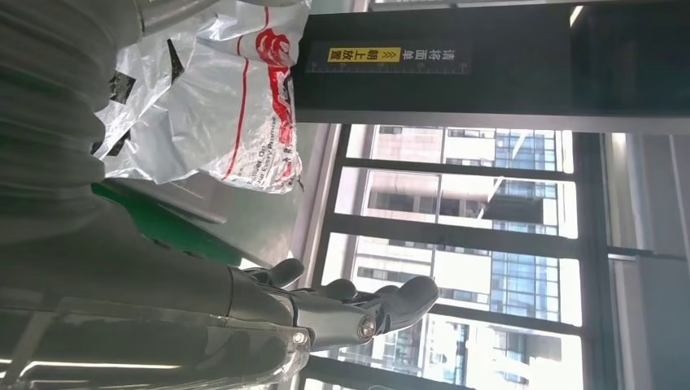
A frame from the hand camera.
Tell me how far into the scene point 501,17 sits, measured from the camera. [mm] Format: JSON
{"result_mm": 378}
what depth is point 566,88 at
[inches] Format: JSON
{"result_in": 13.7}
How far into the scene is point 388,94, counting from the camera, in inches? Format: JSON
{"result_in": 15.2}
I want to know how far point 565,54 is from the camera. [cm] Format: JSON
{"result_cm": 35.5}
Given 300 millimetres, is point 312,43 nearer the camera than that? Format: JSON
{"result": false}
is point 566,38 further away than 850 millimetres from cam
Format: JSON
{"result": false}
